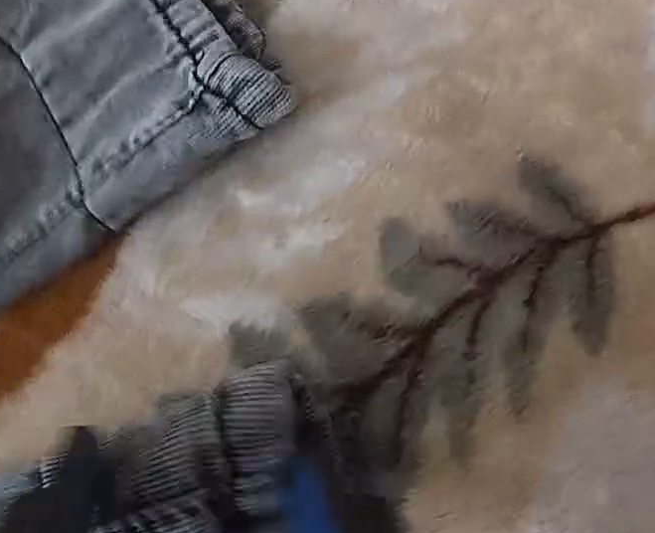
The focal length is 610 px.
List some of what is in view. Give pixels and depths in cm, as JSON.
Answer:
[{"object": "blanket", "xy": [577, 139], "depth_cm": 14.8}]

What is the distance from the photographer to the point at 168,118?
16.1cm

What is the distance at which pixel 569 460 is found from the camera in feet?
0.363

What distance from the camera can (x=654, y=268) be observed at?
12.7 cm

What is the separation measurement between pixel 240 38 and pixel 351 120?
0.159ft

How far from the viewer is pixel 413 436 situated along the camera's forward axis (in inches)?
4.73

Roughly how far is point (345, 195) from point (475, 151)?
35 mm

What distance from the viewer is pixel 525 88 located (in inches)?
6.22

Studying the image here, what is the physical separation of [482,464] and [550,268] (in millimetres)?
46

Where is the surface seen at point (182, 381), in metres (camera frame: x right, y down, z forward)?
(-0.033, 0.027, 0.136)

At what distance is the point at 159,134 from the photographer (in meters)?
0.160

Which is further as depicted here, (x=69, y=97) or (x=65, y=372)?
(x=69, y=97)

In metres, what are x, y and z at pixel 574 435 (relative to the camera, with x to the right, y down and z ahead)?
(0.051, 0.033, 0.113)

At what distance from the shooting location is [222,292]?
146 millimetres

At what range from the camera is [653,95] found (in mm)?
150

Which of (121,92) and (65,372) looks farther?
(121,92)

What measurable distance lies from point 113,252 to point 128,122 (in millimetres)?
40
